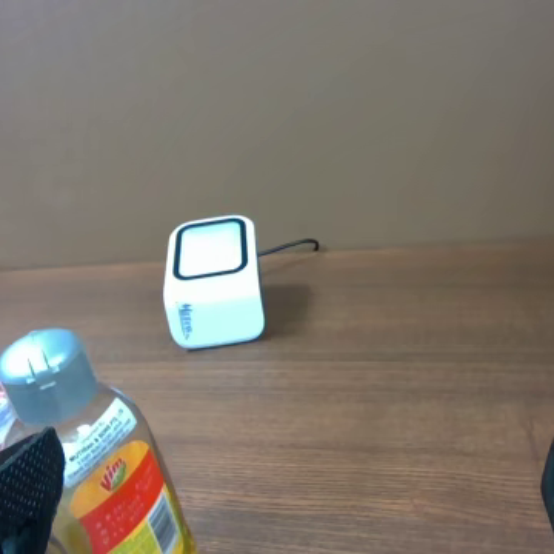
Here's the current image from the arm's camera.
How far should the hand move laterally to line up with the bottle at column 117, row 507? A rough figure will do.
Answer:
left by 7 cm
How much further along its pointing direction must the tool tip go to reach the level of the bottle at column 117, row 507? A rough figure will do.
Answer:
about 7 cm
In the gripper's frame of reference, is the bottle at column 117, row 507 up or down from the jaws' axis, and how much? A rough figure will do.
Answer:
down by 10 cm
